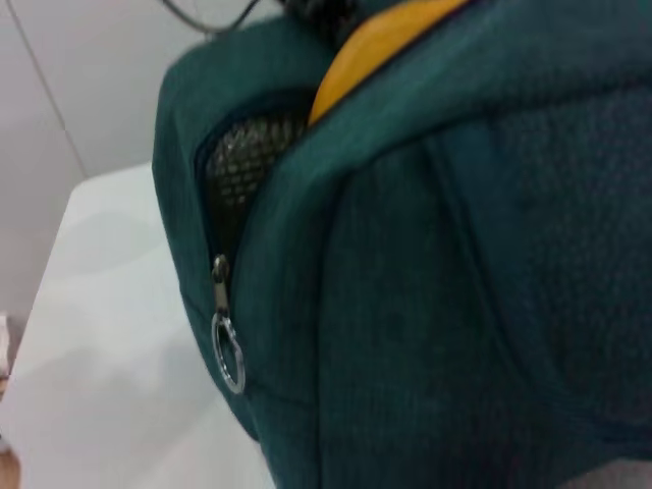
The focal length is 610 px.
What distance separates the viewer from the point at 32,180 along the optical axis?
59.05 inches

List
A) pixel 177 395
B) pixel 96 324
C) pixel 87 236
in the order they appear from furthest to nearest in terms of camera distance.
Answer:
pixel 87 236 > pixel 96 324 > pixel 177 395

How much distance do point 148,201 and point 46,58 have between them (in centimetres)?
97.2

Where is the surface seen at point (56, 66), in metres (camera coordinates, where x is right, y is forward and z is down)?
(-0.608, 1.371, -0.397)

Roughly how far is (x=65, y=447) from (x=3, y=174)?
1.36 metres

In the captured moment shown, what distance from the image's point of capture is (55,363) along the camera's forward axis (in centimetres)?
38.6

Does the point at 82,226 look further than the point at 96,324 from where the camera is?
Yes

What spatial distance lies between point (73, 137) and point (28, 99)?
122mm

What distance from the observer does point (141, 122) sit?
144.6cm

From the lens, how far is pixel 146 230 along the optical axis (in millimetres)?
532

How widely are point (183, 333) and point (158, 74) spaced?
113.4 cm

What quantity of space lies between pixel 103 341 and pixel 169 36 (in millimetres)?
1105

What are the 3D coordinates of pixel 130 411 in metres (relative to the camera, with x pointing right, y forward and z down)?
(-0.109, 0.337, 0.089)

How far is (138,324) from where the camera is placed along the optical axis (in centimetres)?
41.0

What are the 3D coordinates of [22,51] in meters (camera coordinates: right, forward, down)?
(-0.672, 1.351, -0.425)

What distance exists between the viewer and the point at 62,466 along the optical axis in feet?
1.02

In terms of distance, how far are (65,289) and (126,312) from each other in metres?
0.07

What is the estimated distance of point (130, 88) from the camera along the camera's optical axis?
140.4 centimetres

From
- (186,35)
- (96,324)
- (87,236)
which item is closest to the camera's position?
(96,324)

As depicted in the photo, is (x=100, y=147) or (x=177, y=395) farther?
(x=100, y=147)

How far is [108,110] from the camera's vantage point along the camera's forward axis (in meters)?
1.43

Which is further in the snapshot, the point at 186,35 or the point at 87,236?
the point at 186,35

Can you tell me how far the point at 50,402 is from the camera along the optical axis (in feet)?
1.16
